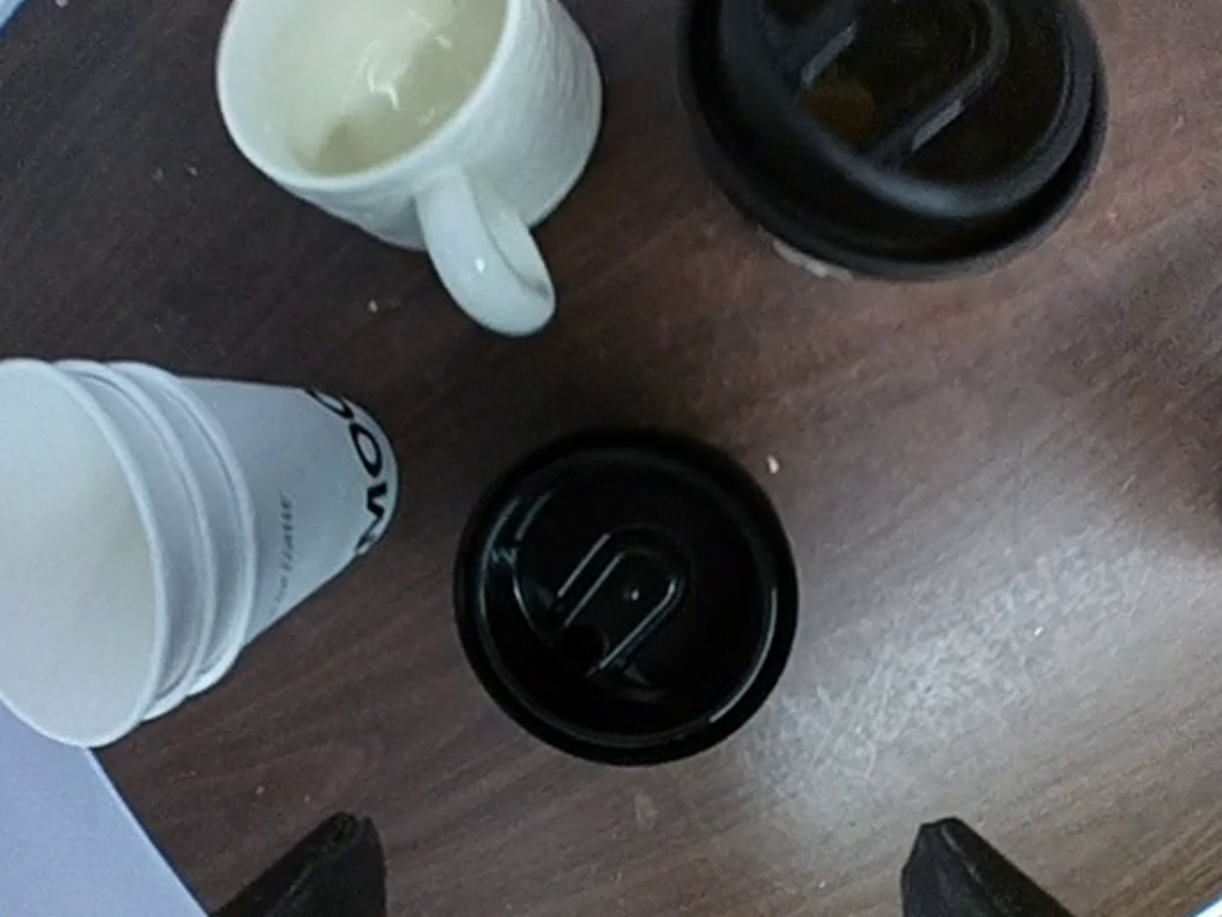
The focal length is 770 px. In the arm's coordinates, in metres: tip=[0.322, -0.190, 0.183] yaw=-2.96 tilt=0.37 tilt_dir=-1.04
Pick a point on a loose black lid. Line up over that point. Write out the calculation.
Loose black lid: at (625, 594)
Going straight down, the gripper lands at: (702, 633)
Gap right in the image ≈ -0.021 m
Gap up in the image ≈ 0.009 m
Image right, in the arm's axes = (cos(yaw), sin(yaw)) = (cos(-2.96), sin(-2.96)) = (-0.984, -0.181)
Image up, in the arm's axes = (-sin(yaw), cos(yaw)) = (0.181, -0.984)
Move = gap right · image right + gap up · image up = -0.021 · (-0.984, -0.181) + 0.009 · (0.181, -0.984) = (0.022, -0.005) m
Target = tip + move = (0.322, -0.190) + (0.022, -0.005) = (0.344, -0.195) m
Length of the move = √(0.022² + (-0.005)²) = 0.023 m
Lined up before moving (within 0.02 m)? 0.023 ≥ 0.02, so no
